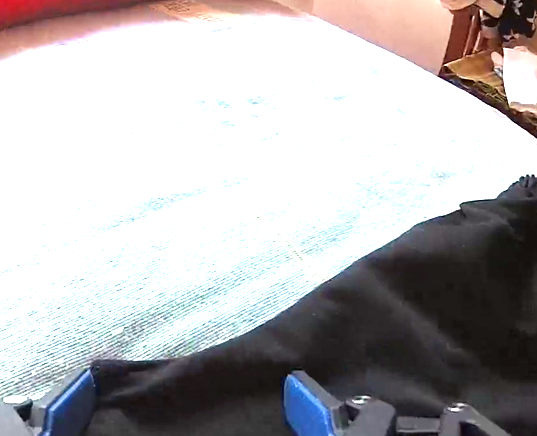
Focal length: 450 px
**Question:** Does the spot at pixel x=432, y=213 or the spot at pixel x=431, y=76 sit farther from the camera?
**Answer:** spot at pixel x=431, y=76

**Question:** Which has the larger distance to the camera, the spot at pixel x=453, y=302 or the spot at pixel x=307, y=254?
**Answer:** spot at pixel x=307, y=254

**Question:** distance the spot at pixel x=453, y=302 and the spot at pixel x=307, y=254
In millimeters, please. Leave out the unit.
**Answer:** 79

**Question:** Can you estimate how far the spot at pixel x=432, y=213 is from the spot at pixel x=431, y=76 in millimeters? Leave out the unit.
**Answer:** 317

